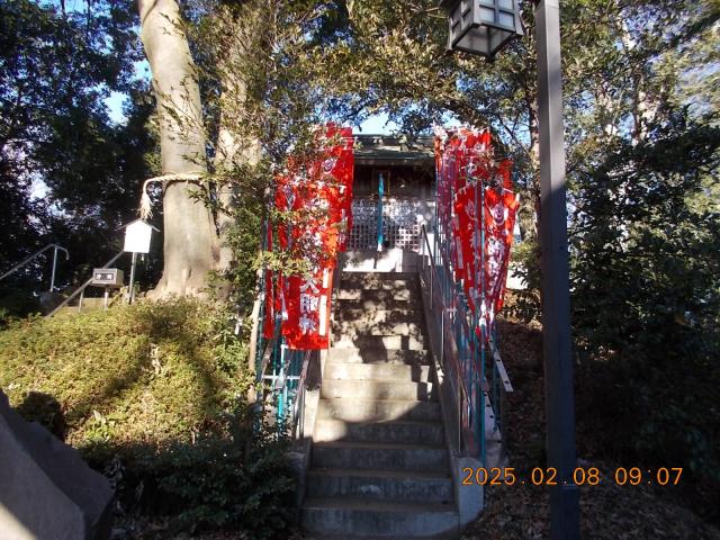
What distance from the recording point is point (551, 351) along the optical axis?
3.53 meters

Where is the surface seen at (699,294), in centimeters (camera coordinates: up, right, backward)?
(-22, 312, -483)

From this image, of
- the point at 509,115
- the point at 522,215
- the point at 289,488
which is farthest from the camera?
the point at 522,215

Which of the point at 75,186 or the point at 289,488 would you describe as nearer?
the point at 289,488

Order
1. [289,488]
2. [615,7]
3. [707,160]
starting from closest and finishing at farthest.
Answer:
[289,488] → [707,160] → [615,7]

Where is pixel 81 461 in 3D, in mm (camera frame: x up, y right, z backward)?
(-1467, -2129, -4016)

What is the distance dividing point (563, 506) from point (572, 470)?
0.23 m

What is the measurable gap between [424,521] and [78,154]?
1176cm

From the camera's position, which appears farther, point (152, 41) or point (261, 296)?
point (152, 41)

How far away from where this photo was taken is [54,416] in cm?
554

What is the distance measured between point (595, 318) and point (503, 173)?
2.21m

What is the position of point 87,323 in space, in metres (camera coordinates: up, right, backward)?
(-0.67, -3.44, -6.62)

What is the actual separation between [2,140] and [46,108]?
4.26 feet

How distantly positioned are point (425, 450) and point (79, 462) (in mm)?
3107

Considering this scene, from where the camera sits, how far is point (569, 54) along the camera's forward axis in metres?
6.74

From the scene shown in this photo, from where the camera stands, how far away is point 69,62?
41.9 ft

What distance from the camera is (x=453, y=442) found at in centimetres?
526

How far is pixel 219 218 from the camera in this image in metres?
7.25

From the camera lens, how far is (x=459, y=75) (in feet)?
25.3

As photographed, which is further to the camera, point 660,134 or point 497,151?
point 497,151

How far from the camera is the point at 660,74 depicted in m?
9.20

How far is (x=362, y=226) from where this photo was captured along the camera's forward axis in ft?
38.6

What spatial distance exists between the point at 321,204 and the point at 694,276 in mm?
3559
